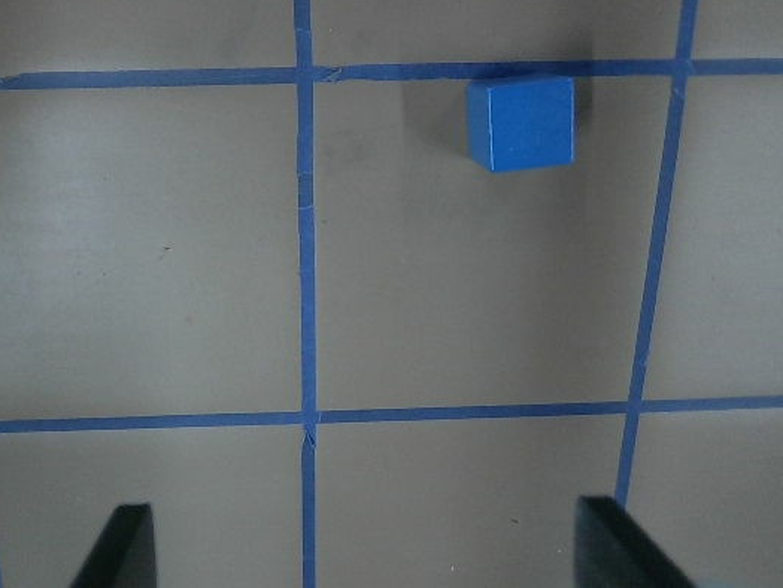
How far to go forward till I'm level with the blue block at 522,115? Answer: Approx. 24.5 cm.
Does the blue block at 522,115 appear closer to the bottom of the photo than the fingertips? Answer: No.
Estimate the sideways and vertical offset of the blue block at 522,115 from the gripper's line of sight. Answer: 10.8 cm to the right and 11.6 cm up.
